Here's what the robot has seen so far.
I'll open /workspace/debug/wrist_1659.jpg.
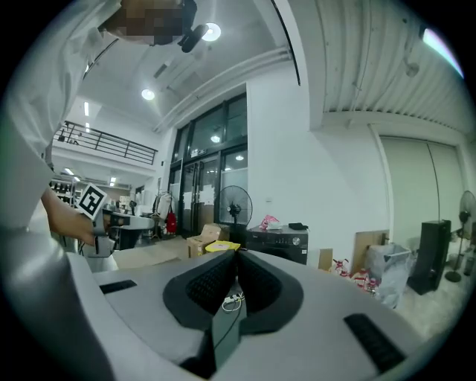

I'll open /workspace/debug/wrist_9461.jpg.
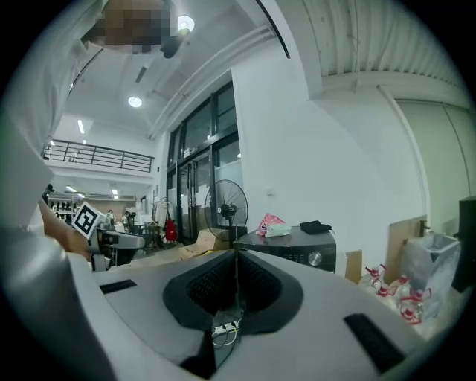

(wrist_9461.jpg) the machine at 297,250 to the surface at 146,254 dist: 11.1 feet
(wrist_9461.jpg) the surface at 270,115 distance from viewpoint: 4.7 feet
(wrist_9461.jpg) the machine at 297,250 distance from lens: 1.6 feet
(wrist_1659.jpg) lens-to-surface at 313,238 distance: 4.8 feet
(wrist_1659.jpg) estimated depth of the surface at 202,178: 10.3 feet
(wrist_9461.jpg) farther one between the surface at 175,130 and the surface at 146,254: the surface at 175,130
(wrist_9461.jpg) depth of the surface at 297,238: 2.0 feet
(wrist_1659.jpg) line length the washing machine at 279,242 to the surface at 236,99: 12.8 feet
